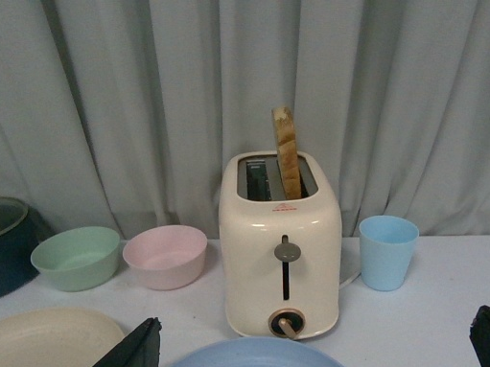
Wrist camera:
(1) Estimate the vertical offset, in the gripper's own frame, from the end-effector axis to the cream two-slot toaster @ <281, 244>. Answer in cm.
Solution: down: 12 cm
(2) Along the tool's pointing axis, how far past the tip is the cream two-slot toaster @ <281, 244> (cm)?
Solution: ~23 cm
